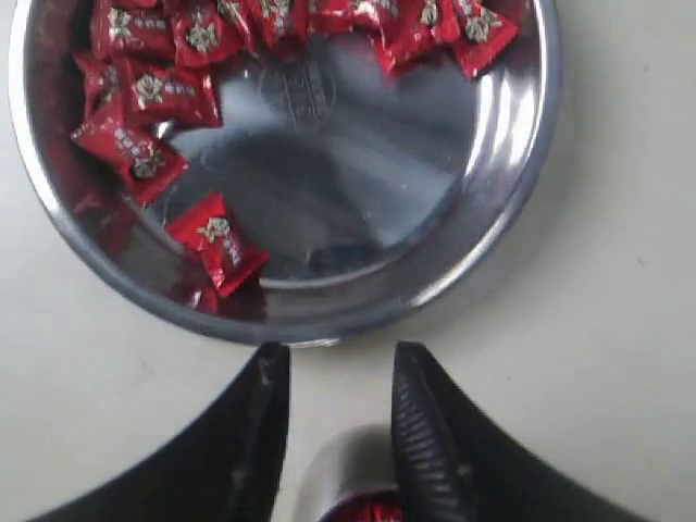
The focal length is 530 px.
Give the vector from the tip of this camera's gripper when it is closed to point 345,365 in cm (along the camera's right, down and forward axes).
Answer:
(0.0, 2.7, 13.1)

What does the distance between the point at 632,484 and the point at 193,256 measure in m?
0.228

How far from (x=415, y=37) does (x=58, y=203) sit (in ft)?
0.567

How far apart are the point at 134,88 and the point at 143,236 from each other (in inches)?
2.64

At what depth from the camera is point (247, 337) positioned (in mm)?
221

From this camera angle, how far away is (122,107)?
242 millimetres

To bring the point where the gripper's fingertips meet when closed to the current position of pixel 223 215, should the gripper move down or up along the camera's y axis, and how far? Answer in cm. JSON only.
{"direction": "up", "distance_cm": 4.3}

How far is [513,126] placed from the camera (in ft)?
0.791

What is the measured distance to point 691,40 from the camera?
0.263m

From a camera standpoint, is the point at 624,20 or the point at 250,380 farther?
the point at 624,20

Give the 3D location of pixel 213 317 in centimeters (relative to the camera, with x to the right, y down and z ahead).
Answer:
(-5.5, 3.2, 22.4)

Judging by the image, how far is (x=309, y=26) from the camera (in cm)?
26.1

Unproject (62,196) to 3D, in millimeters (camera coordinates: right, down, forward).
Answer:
(-121, -19, 231)

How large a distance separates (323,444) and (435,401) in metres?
0.175

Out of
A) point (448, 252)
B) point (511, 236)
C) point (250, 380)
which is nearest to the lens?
point (250, 380)

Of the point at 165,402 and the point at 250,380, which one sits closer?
the point at 250,380

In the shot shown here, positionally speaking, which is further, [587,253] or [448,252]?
[587,253]

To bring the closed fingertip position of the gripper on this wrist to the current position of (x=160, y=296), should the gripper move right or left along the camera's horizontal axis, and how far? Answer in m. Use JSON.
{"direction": "left", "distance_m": 0.077}

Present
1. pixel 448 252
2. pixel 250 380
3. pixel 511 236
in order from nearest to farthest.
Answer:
pixel 250 380, pixel 448 252, pixel 511 236

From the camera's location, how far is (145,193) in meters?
0.258

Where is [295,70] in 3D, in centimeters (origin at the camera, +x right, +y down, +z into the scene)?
(-2.5, -8.3, 26.4)

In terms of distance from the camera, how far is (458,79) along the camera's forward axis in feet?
0.862

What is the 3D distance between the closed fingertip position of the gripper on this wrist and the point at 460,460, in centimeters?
4.9

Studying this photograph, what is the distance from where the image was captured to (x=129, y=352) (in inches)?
9.95

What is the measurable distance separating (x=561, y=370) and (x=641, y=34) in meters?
0.167

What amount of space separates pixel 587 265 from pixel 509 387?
0.069 metres

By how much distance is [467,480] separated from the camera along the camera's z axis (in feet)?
0.224
